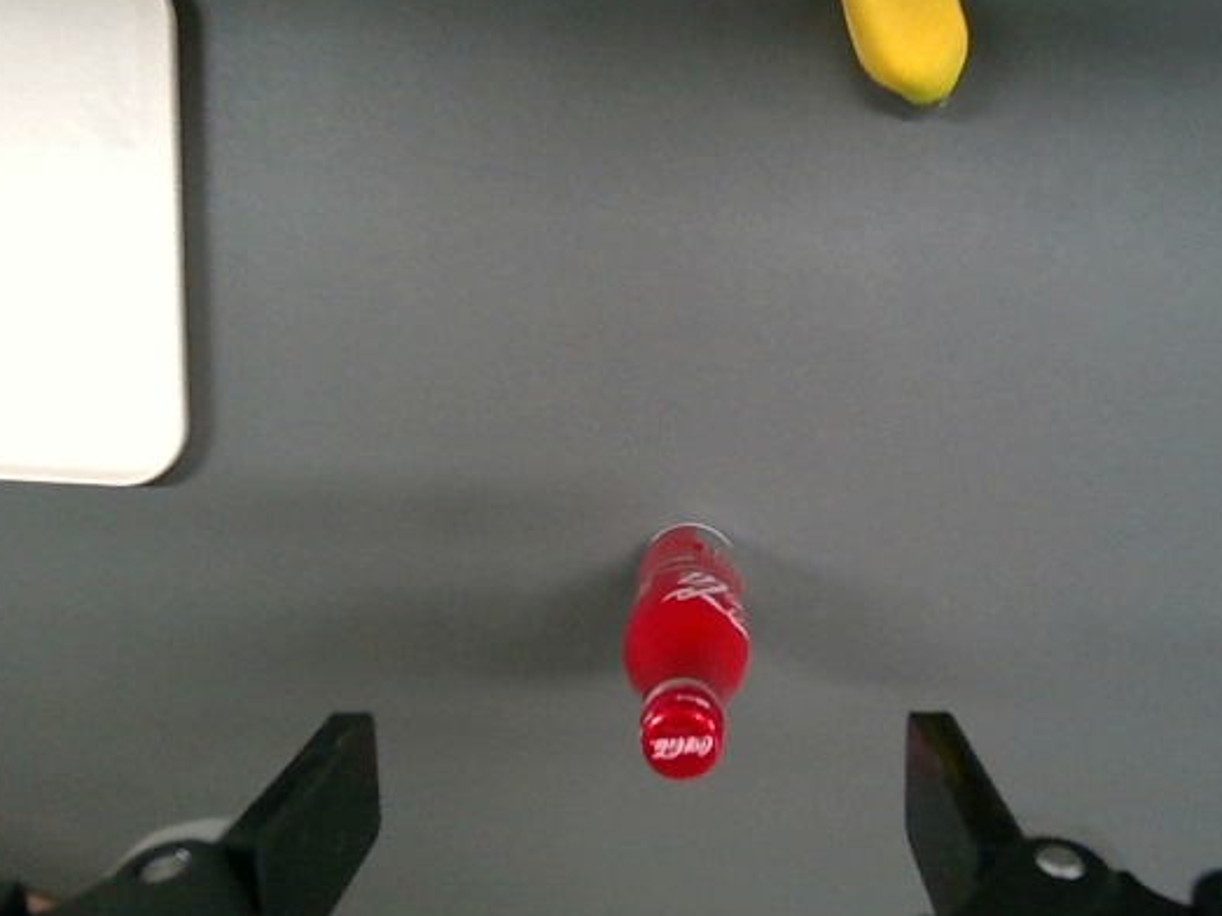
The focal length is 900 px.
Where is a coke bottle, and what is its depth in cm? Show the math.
Pixel: (685, 634)
Edge pixels: (624, 639), (744, 663)
Size in the image = sqrt((744 - 624)^2 + (663 - 639)^2) = 122 px
Physical size: about 4.7 cm
Depth = focal length * physical size / size in the image = 900 * 4.7 / 122 = 34.7 cm
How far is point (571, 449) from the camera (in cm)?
46.7
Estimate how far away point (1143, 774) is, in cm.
48.9
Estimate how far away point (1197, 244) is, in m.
0.453
